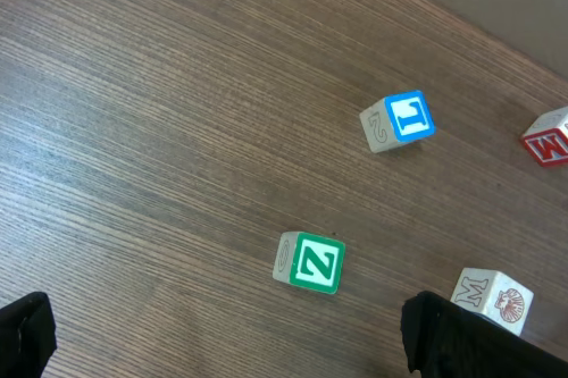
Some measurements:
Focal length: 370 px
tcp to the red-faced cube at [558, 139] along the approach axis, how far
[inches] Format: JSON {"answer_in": 7.2}
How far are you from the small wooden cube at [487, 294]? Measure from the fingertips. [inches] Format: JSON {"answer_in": 8.4}
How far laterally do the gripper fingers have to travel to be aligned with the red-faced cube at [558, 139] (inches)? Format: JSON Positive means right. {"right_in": 9.3}
